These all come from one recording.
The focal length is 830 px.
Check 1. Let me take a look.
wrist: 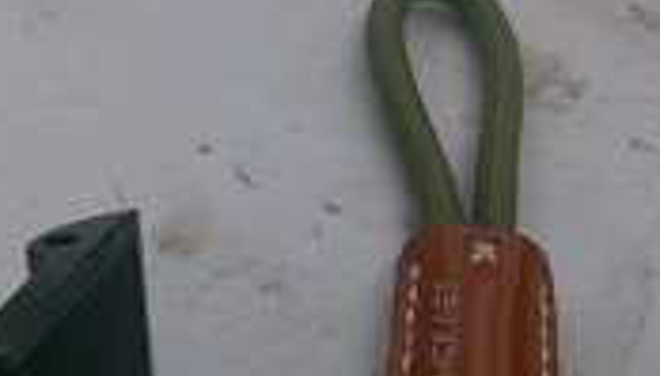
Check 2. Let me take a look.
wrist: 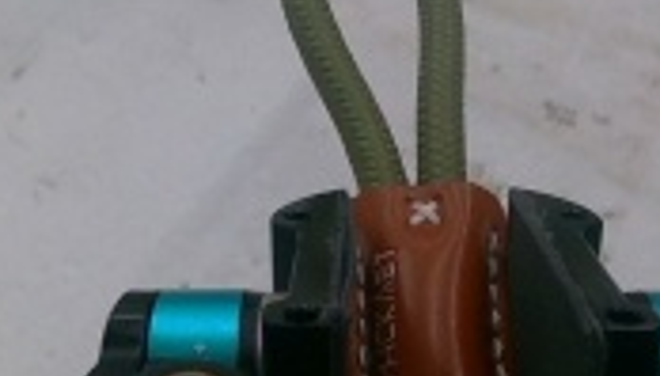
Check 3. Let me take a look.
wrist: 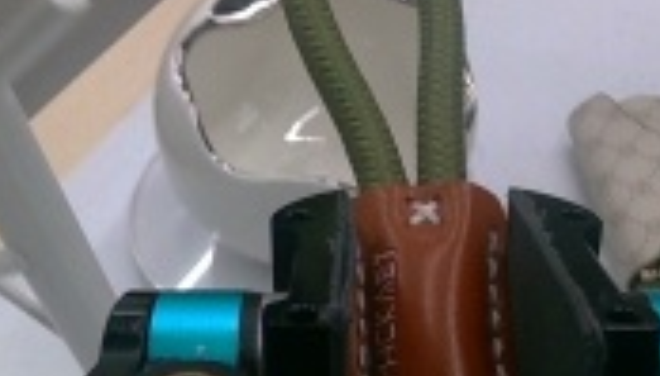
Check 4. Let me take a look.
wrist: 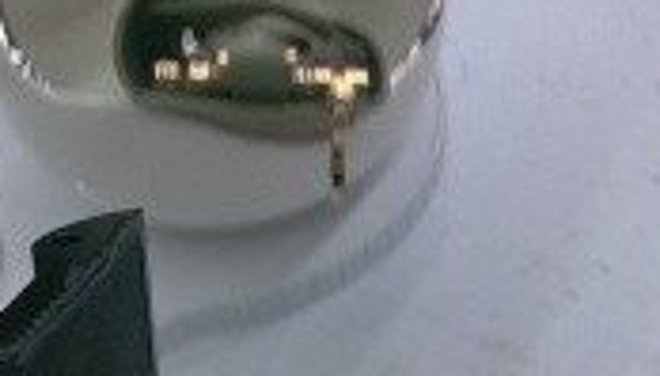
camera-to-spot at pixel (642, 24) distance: 32.9 centimetres
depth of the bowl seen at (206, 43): 18.9 centimetres
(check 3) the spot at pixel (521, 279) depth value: 9.7 centimetres
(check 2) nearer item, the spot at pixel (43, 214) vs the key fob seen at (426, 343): the key fob seen at (426, 343)
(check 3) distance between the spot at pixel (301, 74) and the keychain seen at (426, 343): 31.7 centimetres
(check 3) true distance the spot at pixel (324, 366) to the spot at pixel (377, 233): 2.9 centimetres
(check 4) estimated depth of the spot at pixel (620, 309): 24.8 centimetres
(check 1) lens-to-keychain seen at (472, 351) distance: 11.1 centimetres
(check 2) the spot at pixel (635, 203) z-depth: 17.7 centimetres
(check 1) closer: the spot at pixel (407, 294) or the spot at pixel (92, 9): the spot at pixel (407, 294)
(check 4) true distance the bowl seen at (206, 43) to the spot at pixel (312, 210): 8.8 centimetres
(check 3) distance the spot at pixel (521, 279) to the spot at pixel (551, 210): 1.0 centimetres
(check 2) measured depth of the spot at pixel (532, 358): 9.0 centimetres
